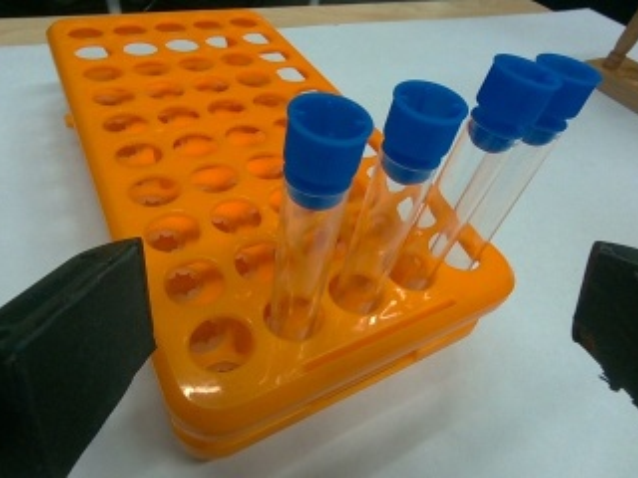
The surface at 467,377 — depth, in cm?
Estimated at 17.8 centimetres.
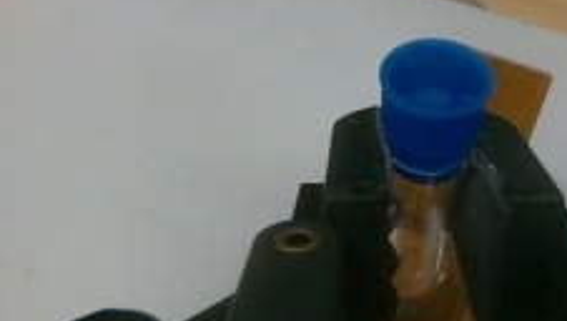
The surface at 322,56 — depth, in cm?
Estimated at 29.0 centimetres.
